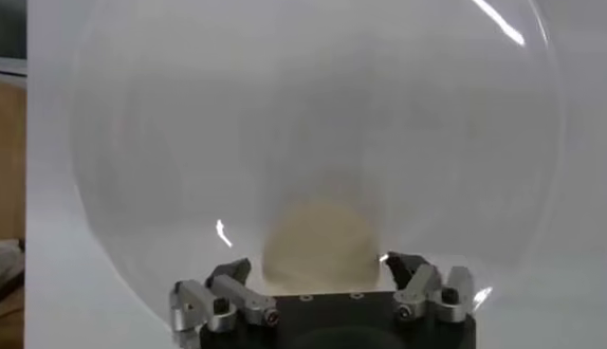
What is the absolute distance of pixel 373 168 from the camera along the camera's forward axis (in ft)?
0.811

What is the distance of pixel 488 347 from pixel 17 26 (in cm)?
93.3

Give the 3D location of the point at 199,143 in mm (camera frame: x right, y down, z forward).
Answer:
(-71, -21, 237)

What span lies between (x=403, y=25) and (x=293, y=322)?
0.658 feet

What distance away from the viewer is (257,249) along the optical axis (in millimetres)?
246

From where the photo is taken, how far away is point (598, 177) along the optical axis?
0.264 metres

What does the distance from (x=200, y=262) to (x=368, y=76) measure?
0.571ft

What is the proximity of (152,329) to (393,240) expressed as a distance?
0.606ft

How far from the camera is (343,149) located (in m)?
0.244

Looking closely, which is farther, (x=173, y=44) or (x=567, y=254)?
(x=567, y=254)

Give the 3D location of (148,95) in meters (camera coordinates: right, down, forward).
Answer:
(-0.102, -0.052, 0.229)

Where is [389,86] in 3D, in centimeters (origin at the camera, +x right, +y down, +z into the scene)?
(5.9, -6.1, 24.2)

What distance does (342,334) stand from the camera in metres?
0.132

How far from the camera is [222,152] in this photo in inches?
9.42

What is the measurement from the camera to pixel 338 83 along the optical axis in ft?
0.786

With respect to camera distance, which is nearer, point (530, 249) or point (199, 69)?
point (199, 69)

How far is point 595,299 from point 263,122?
0.291 metres

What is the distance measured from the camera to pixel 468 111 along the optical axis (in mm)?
246

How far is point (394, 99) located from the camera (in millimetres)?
243

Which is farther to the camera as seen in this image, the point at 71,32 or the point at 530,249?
the point at 530,249

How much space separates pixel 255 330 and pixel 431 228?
165mm
